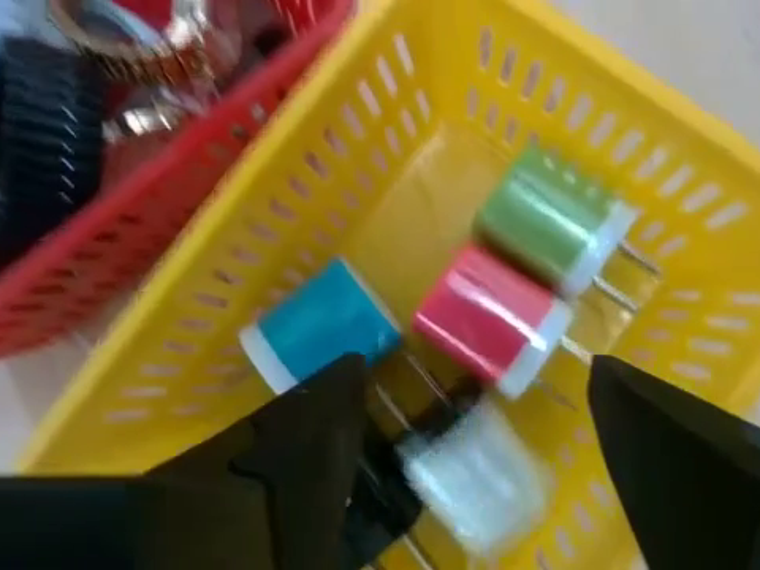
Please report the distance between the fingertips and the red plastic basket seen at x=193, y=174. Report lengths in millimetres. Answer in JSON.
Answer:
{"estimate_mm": 82}
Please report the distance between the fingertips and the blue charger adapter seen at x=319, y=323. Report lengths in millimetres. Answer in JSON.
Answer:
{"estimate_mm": 40}
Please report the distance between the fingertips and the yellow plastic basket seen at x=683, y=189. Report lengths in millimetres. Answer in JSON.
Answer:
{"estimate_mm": 66}
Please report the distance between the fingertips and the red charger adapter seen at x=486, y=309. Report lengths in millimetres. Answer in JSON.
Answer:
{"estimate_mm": 24}
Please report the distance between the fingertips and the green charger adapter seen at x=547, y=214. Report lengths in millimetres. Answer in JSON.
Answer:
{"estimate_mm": 47}
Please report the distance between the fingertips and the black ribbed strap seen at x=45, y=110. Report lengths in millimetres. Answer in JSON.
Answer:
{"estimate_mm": 117}
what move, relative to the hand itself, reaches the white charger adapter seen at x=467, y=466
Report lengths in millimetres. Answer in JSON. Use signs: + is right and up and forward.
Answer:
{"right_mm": -1, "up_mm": -29, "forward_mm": 6}
